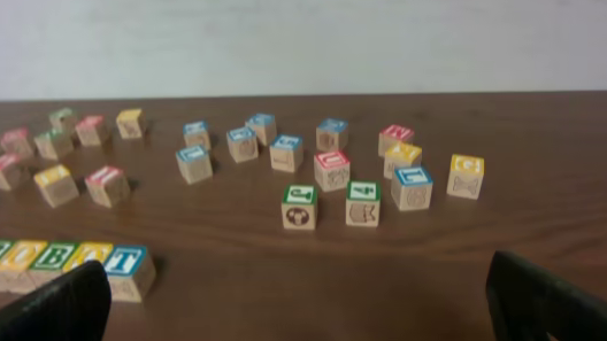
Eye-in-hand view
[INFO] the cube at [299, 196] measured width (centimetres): 3
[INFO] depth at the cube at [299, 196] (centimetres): 34
